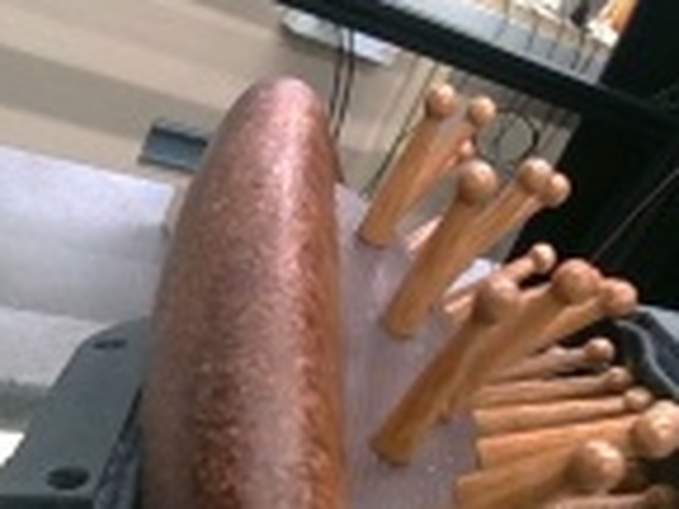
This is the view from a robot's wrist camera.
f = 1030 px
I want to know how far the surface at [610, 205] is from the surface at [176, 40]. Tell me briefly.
0.61 m or so.
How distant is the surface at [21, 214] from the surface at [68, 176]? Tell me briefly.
0.25 m or so.
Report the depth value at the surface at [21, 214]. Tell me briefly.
Its depth is about 1.85 m.
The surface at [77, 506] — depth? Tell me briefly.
Its depth is about 0.08 m.
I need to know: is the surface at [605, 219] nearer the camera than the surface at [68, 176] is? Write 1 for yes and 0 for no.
1
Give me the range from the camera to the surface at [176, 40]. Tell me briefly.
The camera is 1.34 m from the surface at [176, 40].
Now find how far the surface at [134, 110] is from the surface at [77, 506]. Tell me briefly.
Looks like 1.35 m.
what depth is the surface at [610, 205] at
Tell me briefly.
Depth: 1.37 m.
